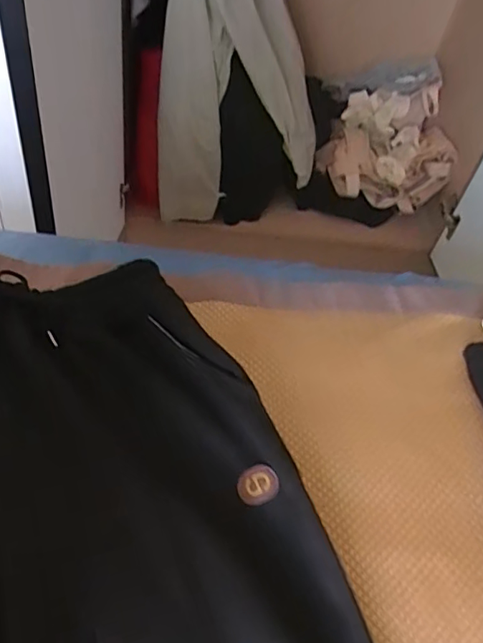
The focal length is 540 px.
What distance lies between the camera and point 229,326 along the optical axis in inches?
22.63

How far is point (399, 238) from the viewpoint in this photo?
1.361 m

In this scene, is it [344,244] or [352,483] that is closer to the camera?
[352,483]

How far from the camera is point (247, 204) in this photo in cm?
128.9

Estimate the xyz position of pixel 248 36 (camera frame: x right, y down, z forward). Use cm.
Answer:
(0.4, -49.7, 99.5)

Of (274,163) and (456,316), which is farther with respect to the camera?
(274,163)

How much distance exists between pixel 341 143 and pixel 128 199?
0.505 m

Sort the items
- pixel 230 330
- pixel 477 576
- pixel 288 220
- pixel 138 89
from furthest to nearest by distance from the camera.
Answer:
pixel 288 220, pixel 138 89, pixel 230 330, pixel 477 576

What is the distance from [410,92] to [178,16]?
68.2cm

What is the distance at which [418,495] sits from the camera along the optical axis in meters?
0.488

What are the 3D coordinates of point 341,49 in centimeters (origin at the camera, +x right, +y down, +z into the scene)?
(25.0, -70.9, 152.5)

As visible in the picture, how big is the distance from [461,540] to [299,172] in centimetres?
94.4

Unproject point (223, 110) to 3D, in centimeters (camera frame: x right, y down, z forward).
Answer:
(-4.3, -40.7, 108.7)

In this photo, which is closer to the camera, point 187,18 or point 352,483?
point 352,483

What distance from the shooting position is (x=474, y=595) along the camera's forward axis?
1.443 feet

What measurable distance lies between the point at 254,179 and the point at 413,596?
38.23 inches

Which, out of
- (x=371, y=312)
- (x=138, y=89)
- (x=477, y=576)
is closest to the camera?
(x=477, y=576)

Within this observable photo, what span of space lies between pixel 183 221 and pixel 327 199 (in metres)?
0.336

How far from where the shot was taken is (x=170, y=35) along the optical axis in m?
0.946

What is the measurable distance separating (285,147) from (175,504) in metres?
0.925

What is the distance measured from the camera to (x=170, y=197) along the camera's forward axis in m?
1.229

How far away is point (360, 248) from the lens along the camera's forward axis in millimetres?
1367

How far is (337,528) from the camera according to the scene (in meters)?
0.459
